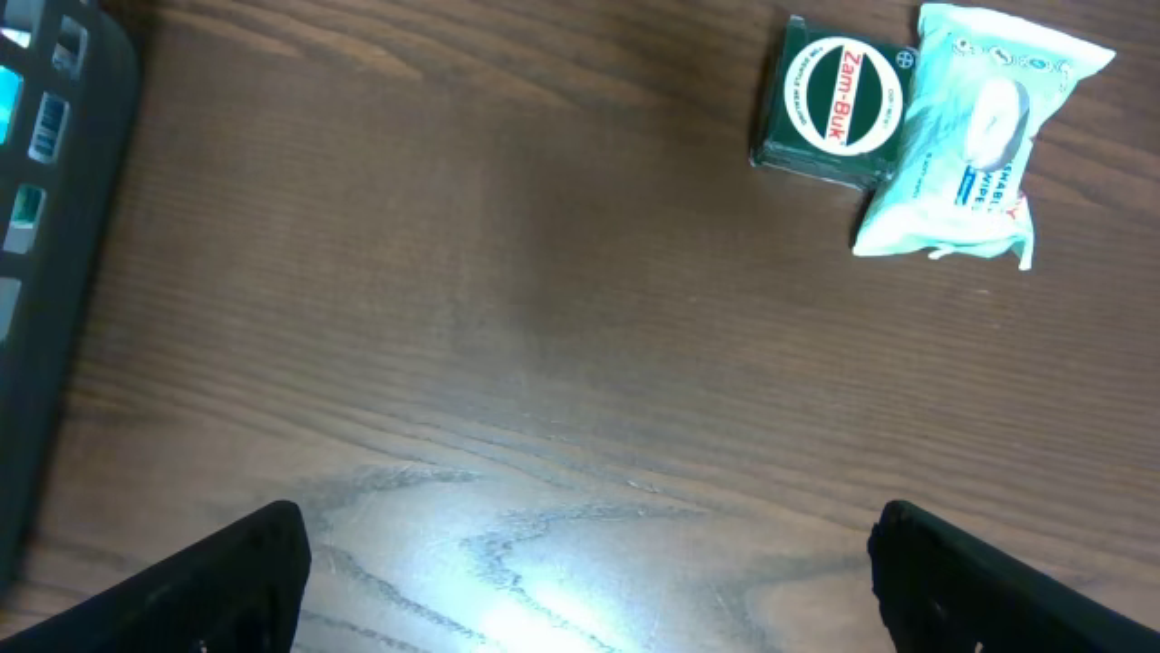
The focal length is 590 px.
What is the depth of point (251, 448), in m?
0.274
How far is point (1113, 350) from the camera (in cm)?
28.9
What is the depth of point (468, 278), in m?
0.283
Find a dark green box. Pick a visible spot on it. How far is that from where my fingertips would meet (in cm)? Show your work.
Where the fingertips would meet: at (579, 536), depth: about 9.5 cm
Dark green box: at (840, 84), depth: about 26.7 cm
Ahead = object depth - fingertip depth = 26.7 - 9.5 = 17.2 cm
Right of the fingertips: about 11.7 cm
Down from the fingertips: about -14.5 cm
Distance = sqrt(ahead^2 + right^2 + down^2) = sqrt(17.2^2 + 11.7^2 + (-14.5)^2) = 25.4 cm
